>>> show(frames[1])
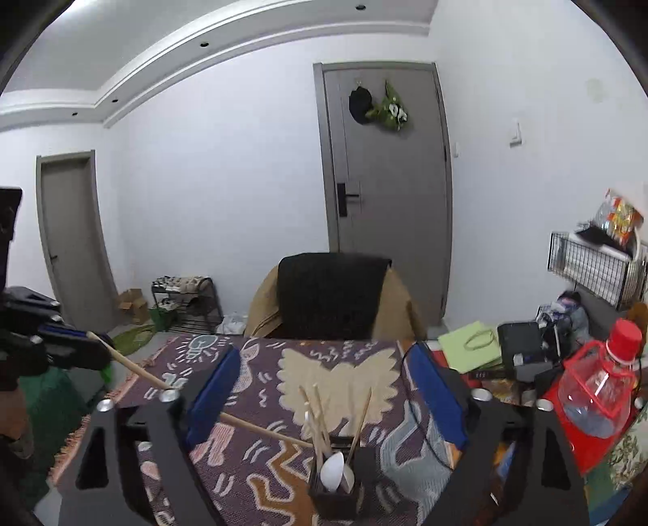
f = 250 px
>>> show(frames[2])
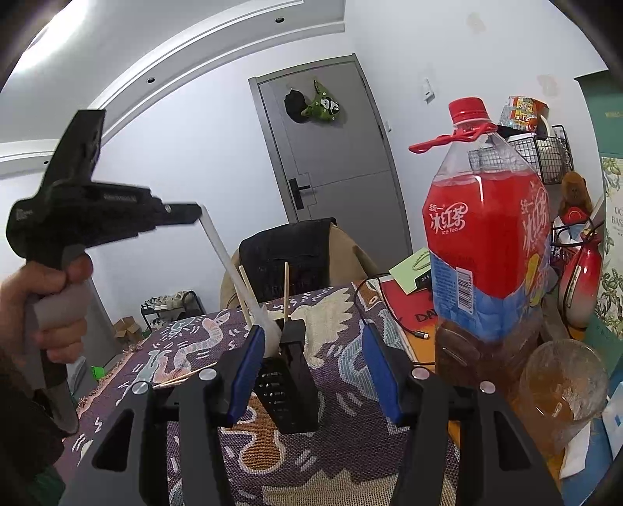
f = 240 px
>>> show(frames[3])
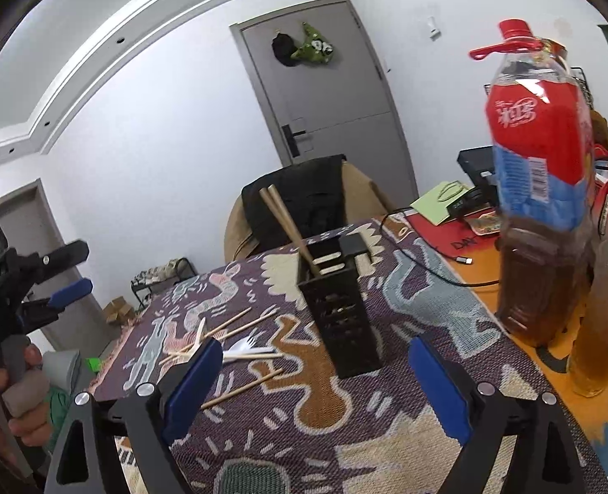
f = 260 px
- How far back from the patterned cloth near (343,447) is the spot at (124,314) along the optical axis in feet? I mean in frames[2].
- 6.4 ft.
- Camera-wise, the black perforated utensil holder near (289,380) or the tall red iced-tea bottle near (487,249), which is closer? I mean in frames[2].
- The tall red iced-tea bottle.
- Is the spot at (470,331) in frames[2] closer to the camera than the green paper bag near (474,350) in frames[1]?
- Yes.
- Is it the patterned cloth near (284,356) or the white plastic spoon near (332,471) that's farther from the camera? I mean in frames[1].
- The patterned cloth.
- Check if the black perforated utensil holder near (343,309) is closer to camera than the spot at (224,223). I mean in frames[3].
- Yes.
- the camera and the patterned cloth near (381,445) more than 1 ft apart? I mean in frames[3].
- No.
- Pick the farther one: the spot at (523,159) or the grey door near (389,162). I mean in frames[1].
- The grey door near (389,162).
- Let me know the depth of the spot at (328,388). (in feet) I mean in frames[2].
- 1.0 ft.
